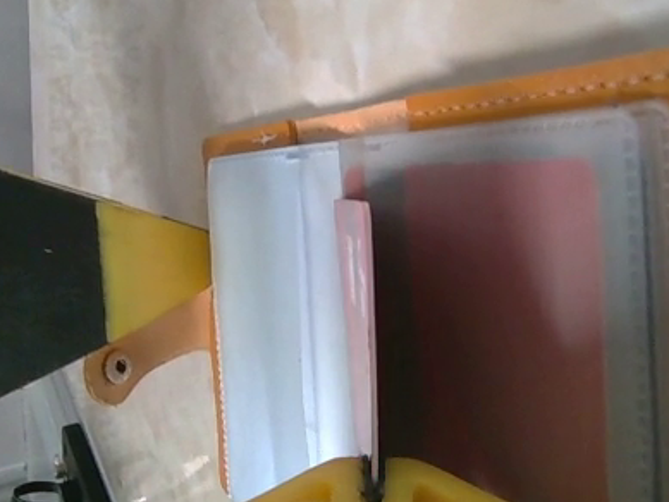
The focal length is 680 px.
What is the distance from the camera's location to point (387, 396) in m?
0.122

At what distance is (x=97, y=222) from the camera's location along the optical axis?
0.168 m

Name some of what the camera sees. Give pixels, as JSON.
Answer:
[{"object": "pinkish card", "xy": [356, 320]}]

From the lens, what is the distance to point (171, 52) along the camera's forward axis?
0.707 feet

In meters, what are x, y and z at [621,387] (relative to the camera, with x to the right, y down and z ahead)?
(0.035, 0.017, 0.081)

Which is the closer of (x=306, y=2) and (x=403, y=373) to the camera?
(x=403, y=373)

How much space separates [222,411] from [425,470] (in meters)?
0.113

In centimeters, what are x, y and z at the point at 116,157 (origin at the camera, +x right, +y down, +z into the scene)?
(-9.0, -3.9, 28.5)

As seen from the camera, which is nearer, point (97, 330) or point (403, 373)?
point (403, 373)

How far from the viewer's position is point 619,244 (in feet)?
0.259

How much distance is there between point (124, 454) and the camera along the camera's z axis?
0.341 m

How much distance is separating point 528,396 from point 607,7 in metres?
0.053

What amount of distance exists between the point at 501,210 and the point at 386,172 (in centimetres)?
2.8

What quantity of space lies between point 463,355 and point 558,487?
24 mm

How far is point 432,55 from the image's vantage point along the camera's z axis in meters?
0.112

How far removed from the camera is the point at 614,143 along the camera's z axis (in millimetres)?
78

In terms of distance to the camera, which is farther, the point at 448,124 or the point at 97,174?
the point at 97,174

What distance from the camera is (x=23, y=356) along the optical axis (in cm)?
16.1
